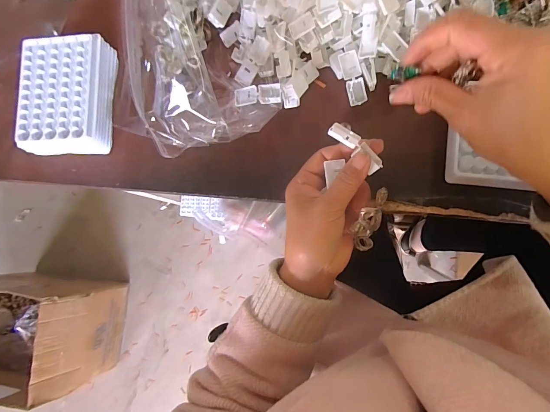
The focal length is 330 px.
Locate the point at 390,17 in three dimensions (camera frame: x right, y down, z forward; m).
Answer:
(0.118, -0.192, 0.329)

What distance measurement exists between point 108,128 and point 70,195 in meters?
1.045

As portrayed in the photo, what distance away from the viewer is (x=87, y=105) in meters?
0.381

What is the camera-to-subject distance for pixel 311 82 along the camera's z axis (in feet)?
1.214

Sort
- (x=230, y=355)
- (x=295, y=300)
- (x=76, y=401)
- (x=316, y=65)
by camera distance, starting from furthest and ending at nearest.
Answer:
(x=76, y=401) > (x=316, y=65) > (x=230, y=355) > (x=295, y=300)

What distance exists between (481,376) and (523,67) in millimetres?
183

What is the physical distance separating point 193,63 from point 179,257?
0.848 meters

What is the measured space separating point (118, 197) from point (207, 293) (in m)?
0.463

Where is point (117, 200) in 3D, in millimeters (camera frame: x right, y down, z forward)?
(-549, -19, 1207)

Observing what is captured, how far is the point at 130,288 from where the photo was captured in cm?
116.4

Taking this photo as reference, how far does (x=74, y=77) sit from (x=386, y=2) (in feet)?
1.123

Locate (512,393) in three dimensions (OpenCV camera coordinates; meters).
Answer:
(0.138, 0.109, 0.181)

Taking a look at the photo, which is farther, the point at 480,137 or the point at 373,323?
the point at 373,323

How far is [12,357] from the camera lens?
1102mm

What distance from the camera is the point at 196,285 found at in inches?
44.37

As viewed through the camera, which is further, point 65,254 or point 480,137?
point 65,254

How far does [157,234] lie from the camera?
116.4 cm

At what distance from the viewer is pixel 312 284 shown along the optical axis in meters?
0.293

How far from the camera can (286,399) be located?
0.817 ft

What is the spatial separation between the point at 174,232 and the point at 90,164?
29.56 inches

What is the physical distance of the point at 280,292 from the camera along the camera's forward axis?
293mm

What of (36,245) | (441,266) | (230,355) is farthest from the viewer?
(36,245)
